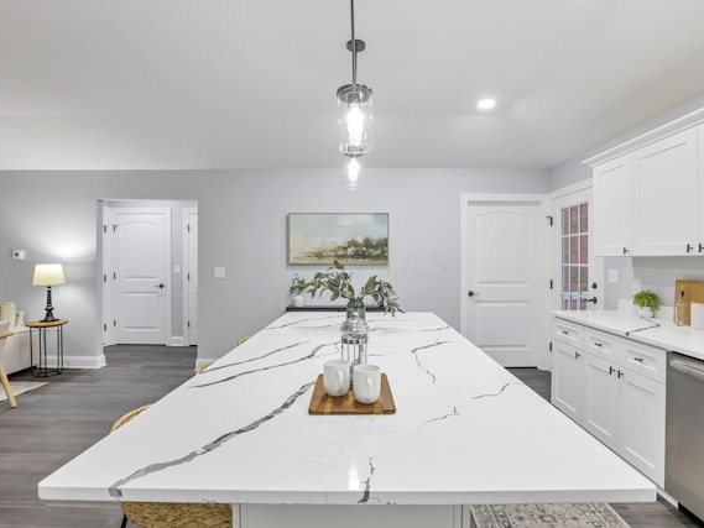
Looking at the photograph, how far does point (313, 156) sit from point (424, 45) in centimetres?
207

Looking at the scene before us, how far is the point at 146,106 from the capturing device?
10.1 feet

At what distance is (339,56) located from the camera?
7.50ft

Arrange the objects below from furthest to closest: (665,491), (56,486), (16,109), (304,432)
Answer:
(16,109)
(665,491)
(304,432)
(56,486)

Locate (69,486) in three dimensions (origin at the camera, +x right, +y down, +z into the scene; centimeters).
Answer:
(-55, 44, 77)

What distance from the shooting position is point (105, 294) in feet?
19.0

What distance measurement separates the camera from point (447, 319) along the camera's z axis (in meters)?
4.34

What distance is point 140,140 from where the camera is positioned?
3812 mm

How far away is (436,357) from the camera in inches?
66.3

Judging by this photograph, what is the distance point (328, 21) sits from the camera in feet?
6.48

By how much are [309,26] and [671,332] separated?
2.66 metres

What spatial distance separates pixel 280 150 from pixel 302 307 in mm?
1704

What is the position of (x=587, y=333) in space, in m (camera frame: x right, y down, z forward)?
(1.64, 0.48, 2.60)

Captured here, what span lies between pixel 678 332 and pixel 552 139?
1.99 m

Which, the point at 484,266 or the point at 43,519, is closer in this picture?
the point at 43,519

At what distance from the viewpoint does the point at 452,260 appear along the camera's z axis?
14.3 ft

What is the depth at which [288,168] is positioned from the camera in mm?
4401

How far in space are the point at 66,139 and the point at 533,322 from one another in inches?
207

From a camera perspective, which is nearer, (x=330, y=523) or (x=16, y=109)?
(x=330, y=523)

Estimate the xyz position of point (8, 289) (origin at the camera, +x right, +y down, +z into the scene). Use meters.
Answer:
(-4.05, 0.31, 4.68)

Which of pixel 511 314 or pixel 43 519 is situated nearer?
pixel 43 519

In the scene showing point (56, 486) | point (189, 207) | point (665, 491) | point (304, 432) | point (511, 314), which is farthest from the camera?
point (189, 207)

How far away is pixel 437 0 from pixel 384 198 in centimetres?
264
